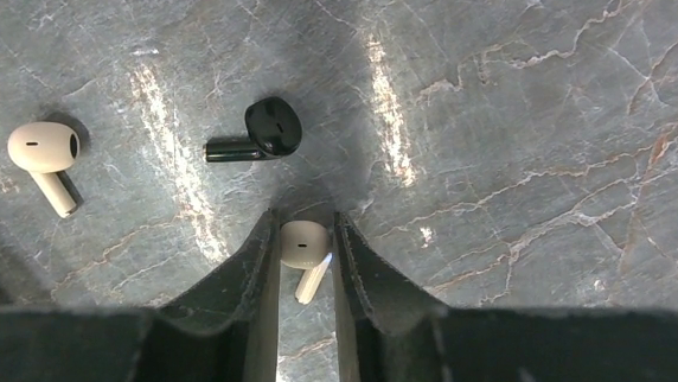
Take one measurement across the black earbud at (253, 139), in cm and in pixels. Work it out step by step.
Real size ≈ 1.7 cm
Endpoints: (250, 105), (255, 161)
Size in pixels = √((255 − 250)² + (161 − 105)²) = 56 px
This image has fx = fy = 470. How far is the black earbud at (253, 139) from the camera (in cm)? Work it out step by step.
Distance = focal length × real size ÷ size in pixels = 470 × 1.7 ÷ 56 = 14.3 cm
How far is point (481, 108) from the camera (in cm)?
14.1
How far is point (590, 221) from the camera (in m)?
0.154
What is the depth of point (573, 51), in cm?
13.6
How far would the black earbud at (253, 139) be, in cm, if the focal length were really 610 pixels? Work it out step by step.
Distance = focal length × real size ÷ size in pixels = 610 × 1.7 ÷ 56 = 18.5 cm
